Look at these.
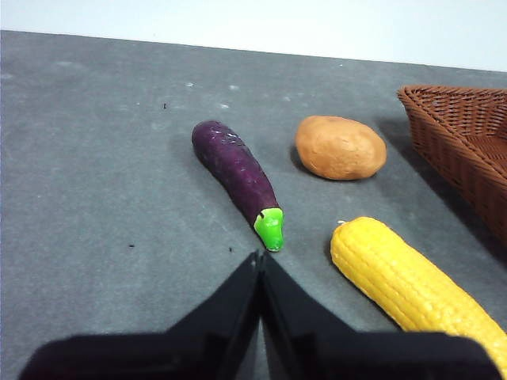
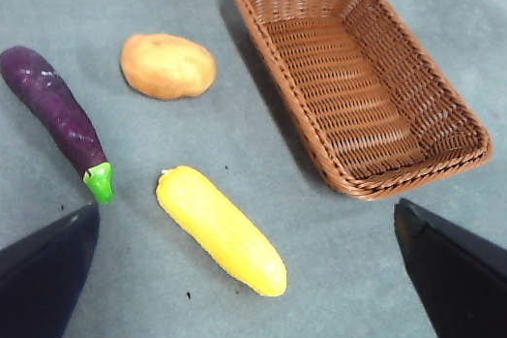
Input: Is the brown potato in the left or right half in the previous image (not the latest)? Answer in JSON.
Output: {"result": "right"}
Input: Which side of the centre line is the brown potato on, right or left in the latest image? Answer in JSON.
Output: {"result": "left"}
